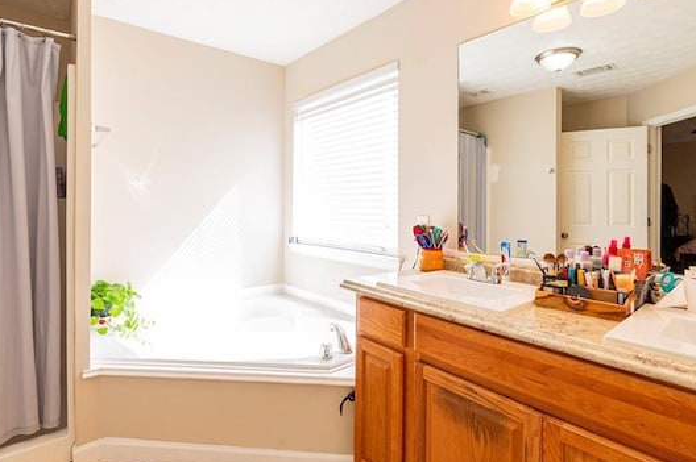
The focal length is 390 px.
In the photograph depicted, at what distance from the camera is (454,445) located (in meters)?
1.30

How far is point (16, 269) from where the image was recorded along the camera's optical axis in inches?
66.3

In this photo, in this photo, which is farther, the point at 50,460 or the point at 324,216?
the point at 324,216

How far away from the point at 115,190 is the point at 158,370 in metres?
1.24

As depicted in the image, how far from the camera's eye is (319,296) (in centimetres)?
284

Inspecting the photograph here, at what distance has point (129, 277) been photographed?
8.08 ft

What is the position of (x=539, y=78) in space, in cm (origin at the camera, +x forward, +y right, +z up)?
(165, 82, 66)

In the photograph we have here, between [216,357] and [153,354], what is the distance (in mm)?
335

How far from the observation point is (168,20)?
7.60ft

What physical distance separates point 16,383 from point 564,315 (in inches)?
87.0

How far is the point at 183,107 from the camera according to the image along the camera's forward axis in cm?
262

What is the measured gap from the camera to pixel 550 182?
1641mm

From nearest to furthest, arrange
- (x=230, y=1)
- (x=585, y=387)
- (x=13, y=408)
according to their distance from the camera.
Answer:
(x=585, y=387) → (x=13, y=408) → (x=230, y=1)

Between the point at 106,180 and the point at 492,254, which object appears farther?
the point at 106,180

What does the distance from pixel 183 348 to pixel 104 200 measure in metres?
1.03

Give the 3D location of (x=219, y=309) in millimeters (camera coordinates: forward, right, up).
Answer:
(2810, -932, -566)

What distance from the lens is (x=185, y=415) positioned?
1797 millimetres

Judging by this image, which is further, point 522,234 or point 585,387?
point 522,234

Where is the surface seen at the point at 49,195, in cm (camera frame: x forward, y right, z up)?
(173, -136, 16)

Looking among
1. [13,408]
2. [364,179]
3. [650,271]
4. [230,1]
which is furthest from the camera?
[364,179]

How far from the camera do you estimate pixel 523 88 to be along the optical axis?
170cm

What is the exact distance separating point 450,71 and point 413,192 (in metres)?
0.65

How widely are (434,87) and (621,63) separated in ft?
2.64
